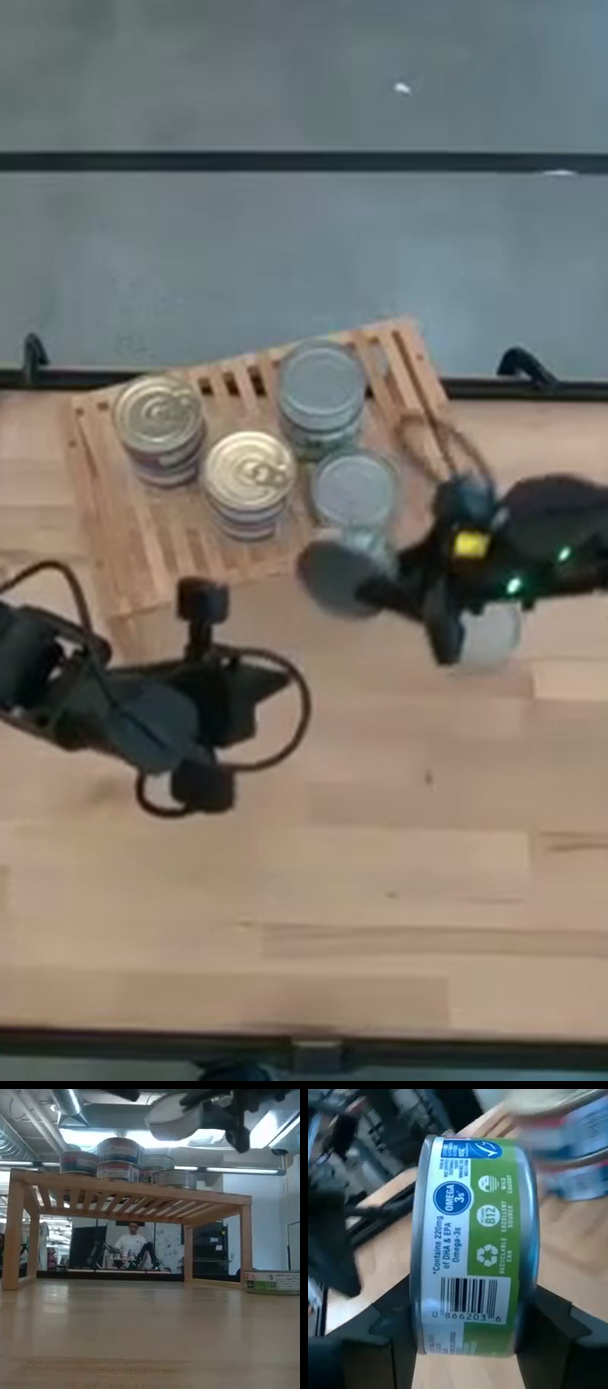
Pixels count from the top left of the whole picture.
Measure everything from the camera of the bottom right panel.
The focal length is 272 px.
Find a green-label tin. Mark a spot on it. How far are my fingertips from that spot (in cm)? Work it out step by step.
Where the fingertips would meet: at (464, 1286), depth: about 10.9 cm
Green-label tin: at (472, 1243), depth: about 7.5 cm
Ahead = object depth - fingertip depth = 7.5 - 10.9 = -3.4 cm
Right of the fingertips: about -0.1 cm
Down from the fingertips: about -1.7 cm
Total distance = sqrt(ahead^2 + right^2 + down^2) = sqrt((-3.4)^2 + (-0.1)^2 + (-1.7)^2) = 3.8 cm
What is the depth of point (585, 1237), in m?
0.369
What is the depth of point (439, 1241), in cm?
7.6
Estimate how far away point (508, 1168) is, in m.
0.081
